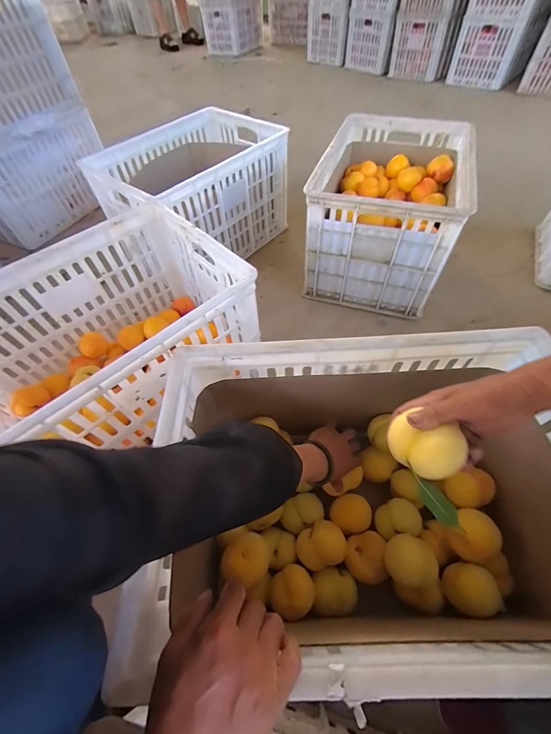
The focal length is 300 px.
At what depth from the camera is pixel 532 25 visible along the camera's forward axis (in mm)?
1560

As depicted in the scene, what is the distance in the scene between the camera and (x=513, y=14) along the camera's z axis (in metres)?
1.509

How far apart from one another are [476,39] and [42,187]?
2300 millimetres

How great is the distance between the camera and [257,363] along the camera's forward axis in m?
0.437

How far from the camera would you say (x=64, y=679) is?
0.634ft

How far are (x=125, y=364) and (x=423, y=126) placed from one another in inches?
40.53

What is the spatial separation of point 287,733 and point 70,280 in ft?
2.509

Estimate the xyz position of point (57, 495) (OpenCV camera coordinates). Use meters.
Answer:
(-0.119, 0.071, 0.166)

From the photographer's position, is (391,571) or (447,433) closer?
(447,433)

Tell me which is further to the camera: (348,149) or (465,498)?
(348,149)

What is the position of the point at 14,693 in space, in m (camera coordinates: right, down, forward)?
(-0.152, 0.190, 0.176)

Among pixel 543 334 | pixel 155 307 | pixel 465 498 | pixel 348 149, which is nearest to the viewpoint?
pixel 543 334

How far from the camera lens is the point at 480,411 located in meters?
0.312

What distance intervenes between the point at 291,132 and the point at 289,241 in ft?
4.981

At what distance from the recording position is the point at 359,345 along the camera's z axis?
0.415 metres

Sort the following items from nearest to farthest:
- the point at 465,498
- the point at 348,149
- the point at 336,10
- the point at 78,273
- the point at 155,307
the point at 465,498 < the point at 78,273 < the point at 155,307 < the point at 348,149 < the point at 336,10

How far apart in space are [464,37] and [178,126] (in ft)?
6.177

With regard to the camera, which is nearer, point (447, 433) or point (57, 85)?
point (447, 433)

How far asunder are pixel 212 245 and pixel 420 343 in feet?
1.306

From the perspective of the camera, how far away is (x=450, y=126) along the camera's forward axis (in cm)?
83.4

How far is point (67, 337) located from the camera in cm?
68.4

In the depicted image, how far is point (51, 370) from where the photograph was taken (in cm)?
70.3

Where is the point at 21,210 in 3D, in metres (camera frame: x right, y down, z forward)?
(-0.889, -0.547, 1.055)
